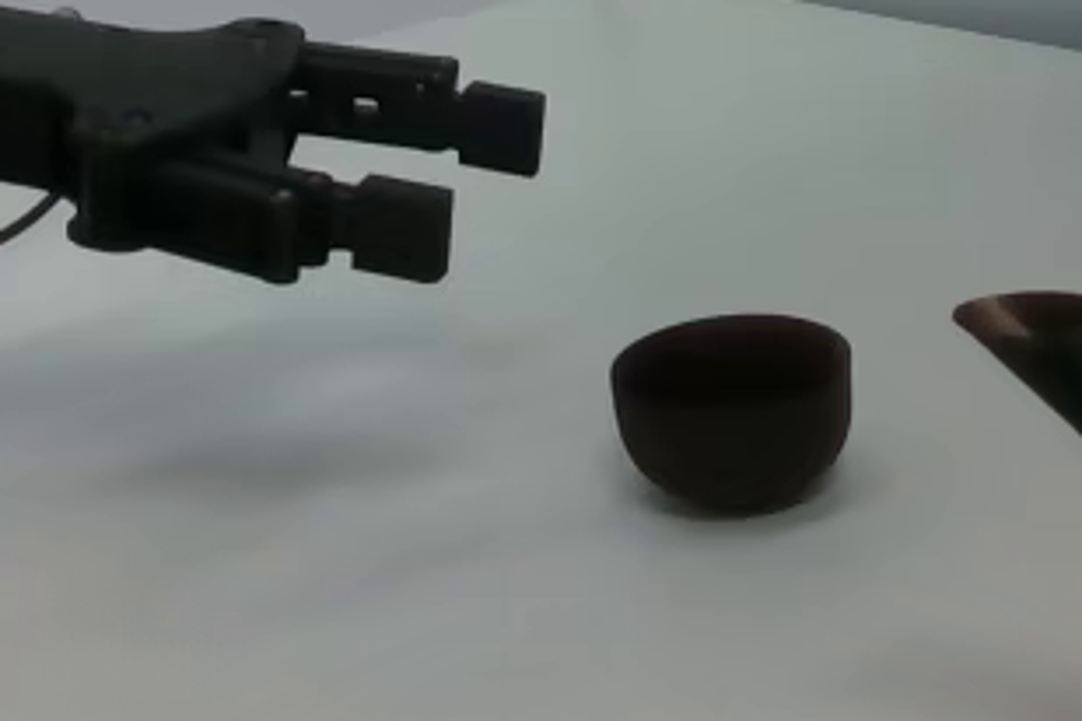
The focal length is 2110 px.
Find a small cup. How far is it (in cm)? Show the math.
Pixel: (733, 407)
Opposite edges: (618, 414), (849, 414)
Size in pixels = 849 - 618 = 231 px
Real size ≈ 4.8 cm
Distance from the camera = focal length · real size / size in pixels = 2110 · 4.8 / 231 = 43.8 cm
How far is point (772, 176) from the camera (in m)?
0.66
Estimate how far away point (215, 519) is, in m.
0.47
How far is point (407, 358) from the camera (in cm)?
55.3
